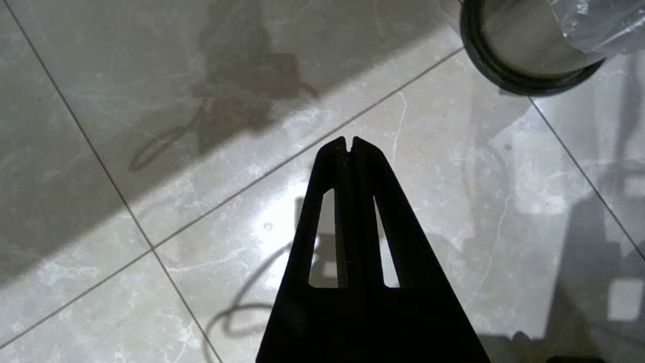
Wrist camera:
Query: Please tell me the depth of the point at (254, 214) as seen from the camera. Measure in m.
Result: about 0.669 m
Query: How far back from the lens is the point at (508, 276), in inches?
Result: about 26.0 in
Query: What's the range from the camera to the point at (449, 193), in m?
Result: about 0.673 m
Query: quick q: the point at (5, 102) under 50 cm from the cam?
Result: no
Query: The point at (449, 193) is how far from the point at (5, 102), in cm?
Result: about 71.6 cm
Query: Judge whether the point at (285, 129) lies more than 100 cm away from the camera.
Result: no
